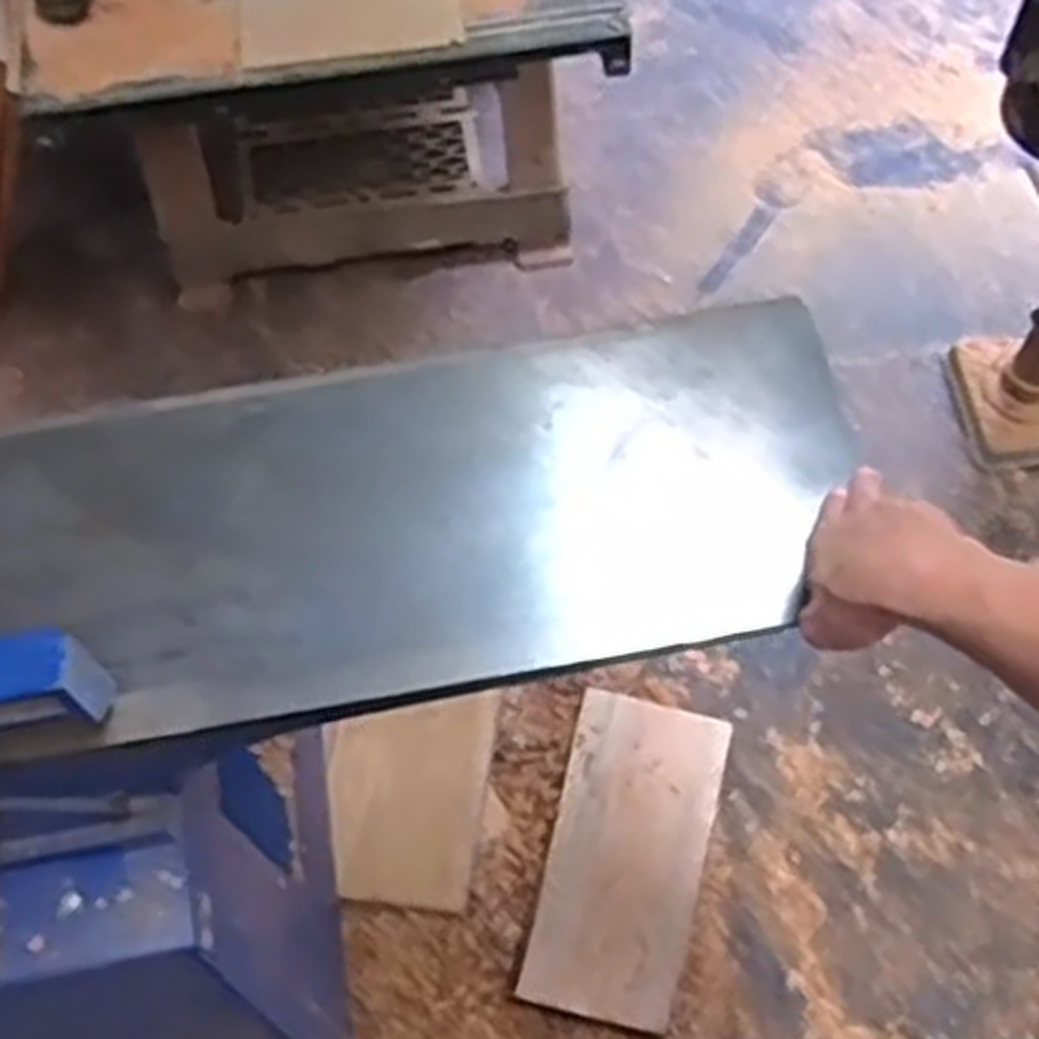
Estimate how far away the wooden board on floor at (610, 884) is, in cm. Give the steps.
Endpoints: (662, 705), (588, 1022)
Physical size ≈ 36.7 cm
Apparent size = √((662 − 588)² + (1022 − 705)²) = 326 px
Focal length ≈ 1320 px
Distance from the camera = focal length × physical size ÷ apparent size = 1320 × 36.7 ÷ 326 = 148.6 cm
